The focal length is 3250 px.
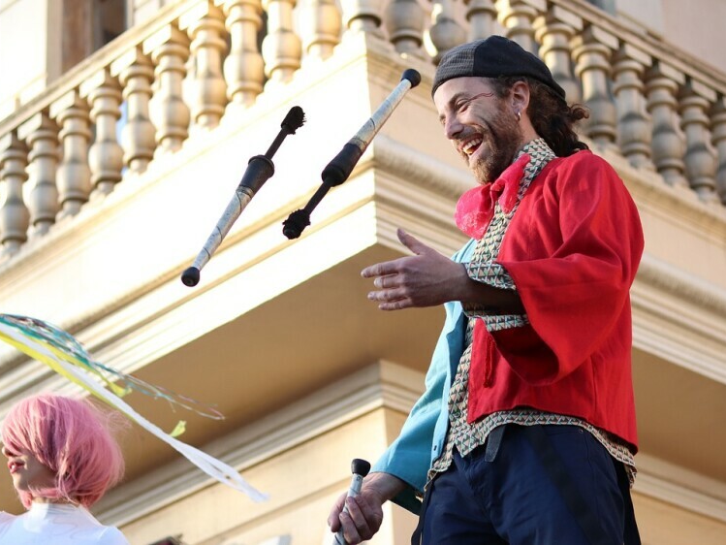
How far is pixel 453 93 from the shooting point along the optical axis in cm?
770

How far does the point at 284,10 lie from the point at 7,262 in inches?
82.0

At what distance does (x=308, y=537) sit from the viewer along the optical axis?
13.2 meters

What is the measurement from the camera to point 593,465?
6.76 metres

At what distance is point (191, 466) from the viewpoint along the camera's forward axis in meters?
14.4

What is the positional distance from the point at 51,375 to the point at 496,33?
241 cm

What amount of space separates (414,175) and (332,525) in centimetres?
463

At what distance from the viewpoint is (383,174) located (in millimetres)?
12025

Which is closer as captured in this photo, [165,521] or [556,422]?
[556,422]

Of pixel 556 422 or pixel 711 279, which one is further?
pixel 711 279

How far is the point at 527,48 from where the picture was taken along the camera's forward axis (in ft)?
45.9

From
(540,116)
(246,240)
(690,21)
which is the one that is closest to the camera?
(540,116)

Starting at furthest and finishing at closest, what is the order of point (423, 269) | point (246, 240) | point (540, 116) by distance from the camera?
point (246, 240)
point (540, 116)
point (423, 269)

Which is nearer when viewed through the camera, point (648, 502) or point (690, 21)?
point (648, 502)

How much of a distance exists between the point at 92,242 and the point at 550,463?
24.4ft

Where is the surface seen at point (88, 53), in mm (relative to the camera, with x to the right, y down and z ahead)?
(-1585, -1263, 18769)

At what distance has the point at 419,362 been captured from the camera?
43.5 feet

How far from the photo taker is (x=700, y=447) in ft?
47.7

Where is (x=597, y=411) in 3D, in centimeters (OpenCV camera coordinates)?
(50, 30, 693)

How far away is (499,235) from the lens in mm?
7406

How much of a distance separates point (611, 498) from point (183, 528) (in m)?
7.64

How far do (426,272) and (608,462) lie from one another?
0.66 m

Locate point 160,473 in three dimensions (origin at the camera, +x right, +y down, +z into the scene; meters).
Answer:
(-0.91, 0.90, 14.57)
